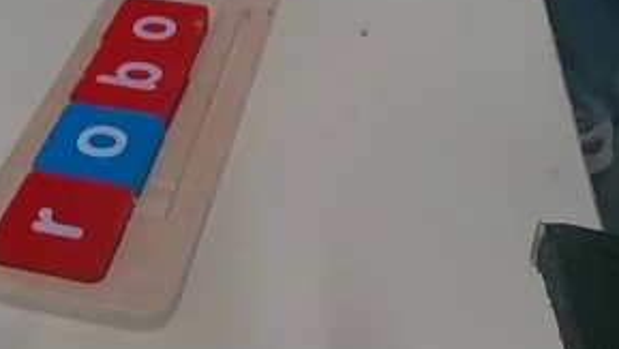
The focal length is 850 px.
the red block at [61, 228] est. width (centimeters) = 3.6
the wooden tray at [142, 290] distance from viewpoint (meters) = 0.230
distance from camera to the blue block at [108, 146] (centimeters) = 26.1
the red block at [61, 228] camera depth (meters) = 0.238
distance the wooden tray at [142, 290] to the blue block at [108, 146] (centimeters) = 5.2
